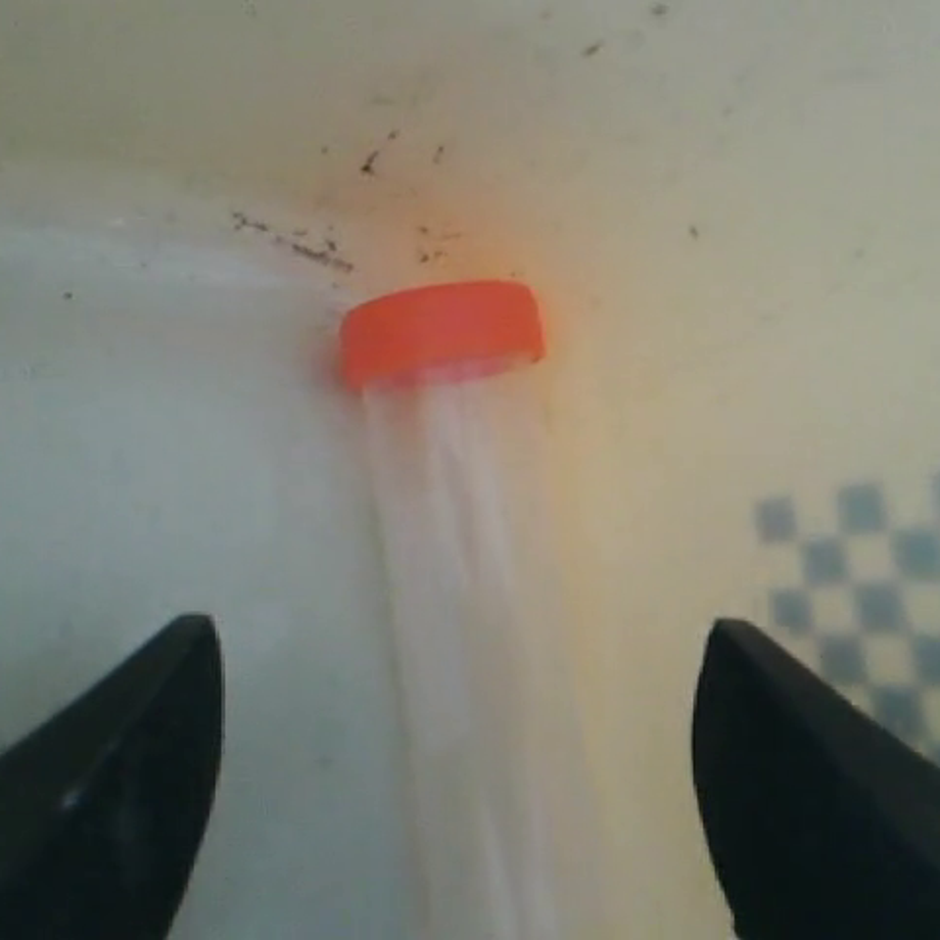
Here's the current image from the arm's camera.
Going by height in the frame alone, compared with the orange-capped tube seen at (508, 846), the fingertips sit higher.
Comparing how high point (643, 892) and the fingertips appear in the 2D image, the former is lower.
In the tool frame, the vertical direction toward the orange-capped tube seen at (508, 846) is down.
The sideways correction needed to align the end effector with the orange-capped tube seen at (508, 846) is 0.4 cm right.
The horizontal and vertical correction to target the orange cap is 0.5 cm left and 3.3 cm up.
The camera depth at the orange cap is 15.7 cm.
